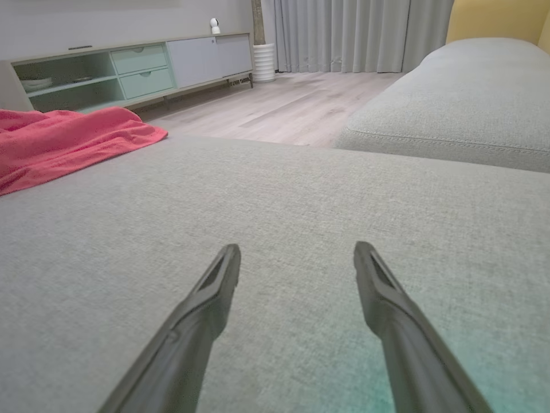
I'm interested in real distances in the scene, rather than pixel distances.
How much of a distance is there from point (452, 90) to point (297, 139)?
100.4cm

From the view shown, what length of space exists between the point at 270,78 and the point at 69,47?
1972mm

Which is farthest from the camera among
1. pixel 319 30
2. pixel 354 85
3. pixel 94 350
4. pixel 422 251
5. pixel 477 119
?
pixel 319 30

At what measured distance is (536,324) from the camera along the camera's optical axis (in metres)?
0.10

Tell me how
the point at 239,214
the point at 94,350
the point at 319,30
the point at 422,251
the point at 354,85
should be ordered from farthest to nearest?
the point at 319,30 → the point at 354,85 → the point at 239,214 → the point at 422,251 → the point at 94,350

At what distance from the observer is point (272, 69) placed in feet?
11.18

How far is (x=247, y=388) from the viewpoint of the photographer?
97 millimetres

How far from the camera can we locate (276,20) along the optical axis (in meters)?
3.66

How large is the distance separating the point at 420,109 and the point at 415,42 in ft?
10.70

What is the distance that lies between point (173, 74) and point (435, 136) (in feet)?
7.44

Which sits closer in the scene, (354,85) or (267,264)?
(267,264)

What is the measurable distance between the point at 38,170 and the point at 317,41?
12.663 feet

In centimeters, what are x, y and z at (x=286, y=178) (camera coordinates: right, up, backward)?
(1.0, 2.3, -24.2)

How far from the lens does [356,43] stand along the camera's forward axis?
131.20 inches

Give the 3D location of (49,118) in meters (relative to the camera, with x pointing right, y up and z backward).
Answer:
(-0.302, 0.118, -0.399)

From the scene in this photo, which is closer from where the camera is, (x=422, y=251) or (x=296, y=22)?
(x=422, y=251)

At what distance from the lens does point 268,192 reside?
0.724 feet

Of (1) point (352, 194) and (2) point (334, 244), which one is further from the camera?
(1) point (352, 194)

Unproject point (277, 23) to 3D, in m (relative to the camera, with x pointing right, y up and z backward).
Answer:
(0.030, 2.264, -3.670)

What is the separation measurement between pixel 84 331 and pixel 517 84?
2.649 ft

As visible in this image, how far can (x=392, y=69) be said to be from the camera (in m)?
3.28

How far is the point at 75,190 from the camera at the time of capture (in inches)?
10.78

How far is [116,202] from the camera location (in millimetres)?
239
